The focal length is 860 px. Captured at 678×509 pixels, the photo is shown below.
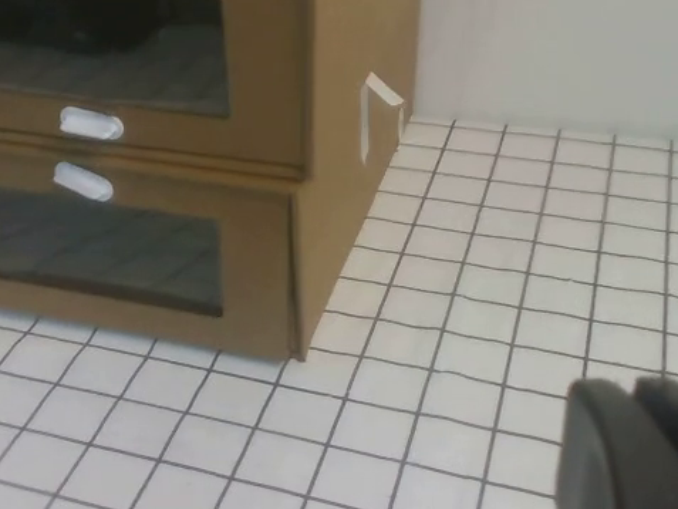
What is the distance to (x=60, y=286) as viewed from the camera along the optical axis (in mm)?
589

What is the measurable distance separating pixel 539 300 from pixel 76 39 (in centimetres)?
35.5

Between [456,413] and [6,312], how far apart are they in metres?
0.33

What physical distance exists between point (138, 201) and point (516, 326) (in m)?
0.27

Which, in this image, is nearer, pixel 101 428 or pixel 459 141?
pixel 101 428

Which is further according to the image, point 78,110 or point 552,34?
point 552,34

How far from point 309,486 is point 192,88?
23.6cm

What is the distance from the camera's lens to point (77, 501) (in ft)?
1.60

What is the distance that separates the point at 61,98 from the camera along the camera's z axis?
49.8 cm

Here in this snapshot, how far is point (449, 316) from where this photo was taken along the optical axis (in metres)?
0.60

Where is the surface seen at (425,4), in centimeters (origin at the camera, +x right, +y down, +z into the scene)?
(7.5, -21.8, 76.4)

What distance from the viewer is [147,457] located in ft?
1.68

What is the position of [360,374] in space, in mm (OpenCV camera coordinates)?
(14, 79, 563)

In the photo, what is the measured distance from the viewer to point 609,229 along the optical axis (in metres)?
0.68

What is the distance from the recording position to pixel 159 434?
526mm

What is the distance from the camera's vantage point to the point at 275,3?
1.416 feet

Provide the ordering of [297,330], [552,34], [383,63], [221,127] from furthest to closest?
[552,34] → [383,63] → [297,330] → [221,127]

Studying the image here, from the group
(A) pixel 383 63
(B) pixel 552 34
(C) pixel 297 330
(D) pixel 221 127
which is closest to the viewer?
(D) pixel 221 127

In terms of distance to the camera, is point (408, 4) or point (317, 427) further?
point (408, 4)

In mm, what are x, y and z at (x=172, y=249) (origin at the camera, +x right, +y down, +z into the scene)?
(-106, -3, 541)

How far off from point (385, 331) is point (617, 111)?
0.34m

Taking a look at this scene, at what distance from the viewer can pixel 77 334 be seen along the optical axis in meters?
0.60

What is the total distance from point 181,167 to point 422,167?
306 mm
